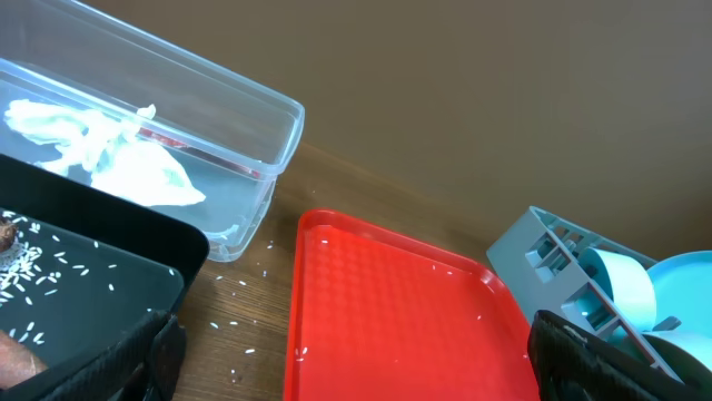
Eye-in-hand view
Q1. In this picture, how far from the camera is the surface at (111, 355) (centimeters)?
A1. 7.0 centimeters

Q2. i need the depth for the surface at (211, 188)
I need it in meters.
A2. 0.390 meters

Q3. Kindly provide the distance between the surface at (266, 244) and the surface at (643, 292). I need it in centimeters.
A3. 41.0 centimeters

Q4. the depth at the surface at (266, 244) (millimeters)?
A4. 366 millimeters

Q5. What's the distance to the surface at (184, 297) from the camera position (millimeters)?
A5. 265 millimeters

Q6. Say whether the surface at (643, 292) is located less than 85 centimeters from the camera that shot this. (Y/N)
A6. Y

